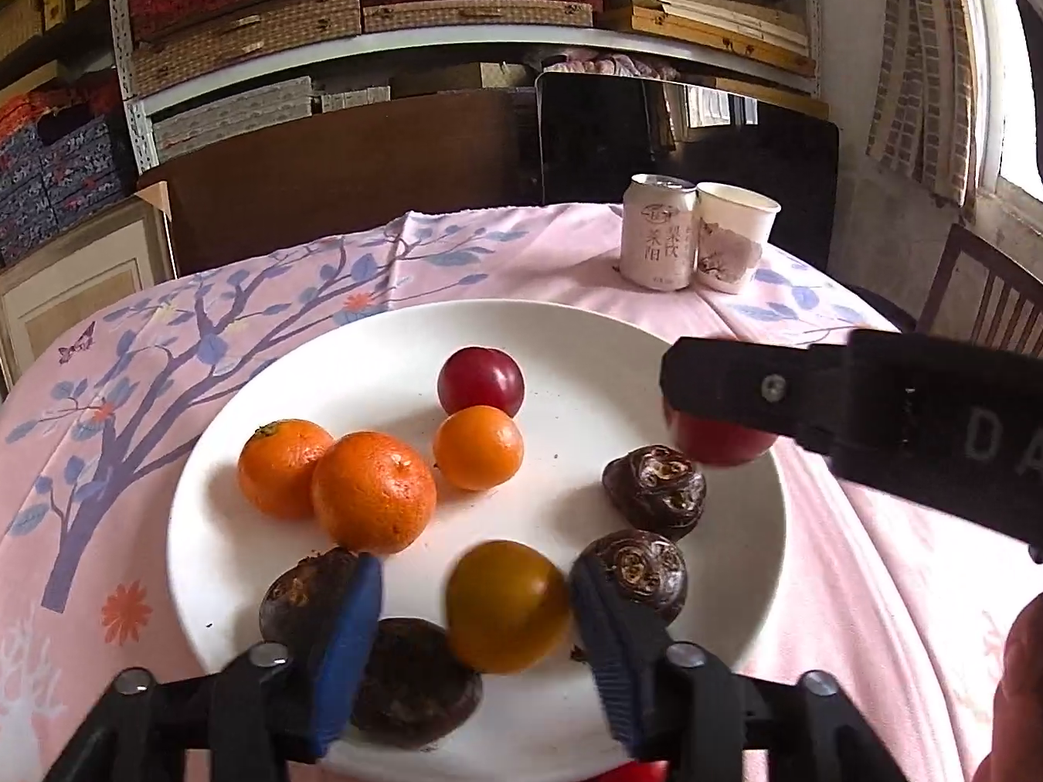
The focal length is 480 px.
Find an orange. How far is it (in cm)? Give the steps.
Position in the image: (372, 487)
Edges: (328, 451), (417, 537)
Span in the image = sqrt((417 - 328)^2 + (537 - 451)^2) = 124 px
Physical span ≈ 4.4 cm
Distance from the camera = focal length * physical span / span in the image = 480 * 4.4 / 124 = 17.0 cm
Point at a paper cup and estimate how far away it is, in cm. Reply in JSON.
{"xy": [733, 215], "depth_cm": 30.1}
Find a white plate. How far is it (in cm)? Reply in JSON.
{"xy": [535, 732], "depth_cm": 12.3}
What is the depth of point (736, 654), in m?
0.115
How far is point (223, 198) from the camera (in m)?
0.863
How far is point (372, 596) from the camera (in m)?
0.104
